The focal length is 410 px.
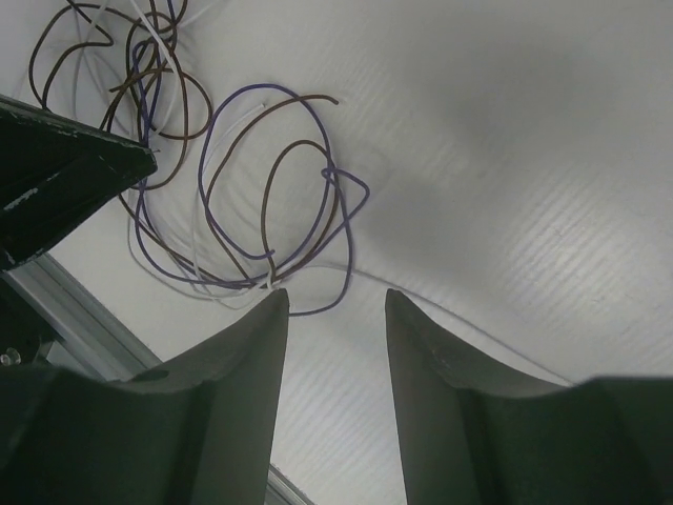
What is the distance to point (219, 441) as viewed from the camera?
0.230ft

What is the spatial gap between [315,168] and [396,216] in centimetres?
4.6

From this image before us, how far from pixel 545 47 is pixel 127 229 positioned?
0.776 feet

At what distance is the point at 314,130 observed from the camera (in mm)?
201

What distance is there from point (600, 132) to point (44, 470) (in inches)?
7.80

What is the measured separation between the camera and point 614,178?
6.66 inches

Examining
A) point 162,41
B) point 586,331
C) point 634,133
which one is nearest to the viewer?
point 634,133

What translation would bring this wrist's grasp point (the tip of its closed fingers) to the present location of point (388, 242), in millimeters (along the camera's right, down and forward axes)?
(25, -23, 53)

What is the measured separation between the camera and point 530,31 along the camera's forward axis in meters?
0.166

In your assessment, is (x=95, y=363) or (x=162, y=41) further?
(x=95, y=363)

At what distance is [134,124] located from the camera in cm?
22.8

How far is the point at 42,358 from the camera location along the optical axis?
0.289m

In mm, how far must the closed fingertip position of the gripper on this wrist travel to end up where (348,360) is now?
85

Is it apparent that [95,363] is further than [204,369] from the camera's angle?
Yes

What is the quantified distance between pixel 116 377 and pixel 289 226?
17.3 centimetres

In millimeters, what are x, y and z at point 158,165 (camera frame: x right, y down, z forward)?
(-102, -49, 230)

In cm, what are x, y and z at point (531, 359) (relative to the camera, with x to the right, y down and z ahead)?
(9.1, 5.1, 19.6)

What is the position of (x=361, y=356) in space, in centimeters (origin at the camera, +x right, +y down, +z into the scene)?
(1.1, 5.6, 22.1)

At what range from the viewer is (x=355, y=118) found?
7.62 inches

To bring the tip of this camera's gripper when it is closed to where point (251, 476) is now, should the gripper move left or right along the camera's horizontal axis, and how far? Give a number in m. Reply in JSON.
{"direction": "left", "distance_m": 0.019}

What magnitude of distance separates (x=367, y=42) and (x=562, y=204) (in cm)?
11.1

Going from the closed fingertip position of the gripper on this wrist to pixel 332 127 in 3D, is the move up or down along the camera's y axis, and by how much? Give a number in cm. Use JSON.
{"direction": "up", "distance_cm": 7.7}

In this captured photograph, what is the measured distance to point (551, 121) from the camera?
0.171 metres

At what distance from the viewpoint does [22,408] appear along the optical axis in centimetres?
3.3

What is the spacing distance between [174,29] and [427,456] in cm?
22.5

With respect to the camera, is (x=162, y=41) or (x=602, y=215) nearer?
(x=602, y=215)

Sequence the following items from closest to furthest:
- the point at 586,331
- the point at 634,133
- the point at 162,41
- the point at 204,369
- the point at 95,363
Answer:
1. the point at 204,369
2. the point at 634,133
3. the point at 586,331
4. the point at 162,41
5. the point at 95,363
